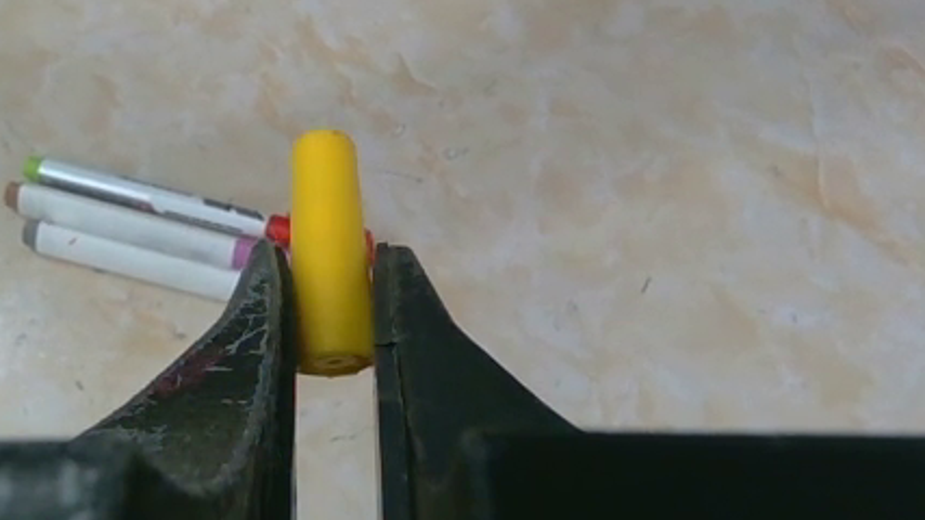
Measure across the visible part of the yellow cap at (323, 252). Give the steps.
Actual span ≈ 1.1 cm
Opposite edges: (290, 256), (365, 249)
Span in pixels = √((365 - 290)² + (256 - 249)²) = 75 px
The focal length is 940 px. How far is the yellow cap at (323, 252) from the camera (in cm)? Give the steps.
Distance = focal length · actual span / span in pixels = 940 · 1.1 / 75 = 13.8 cm
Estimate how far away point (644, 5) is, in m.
0.438
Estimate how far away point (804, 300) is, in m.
0.356
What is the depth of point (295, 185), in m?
0.146
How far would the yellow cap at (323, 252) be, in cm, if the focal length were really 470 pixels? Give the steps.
Distance = focal length · actual span / span in pixels = 470 · 1.1 / 75 = 6.9 cm
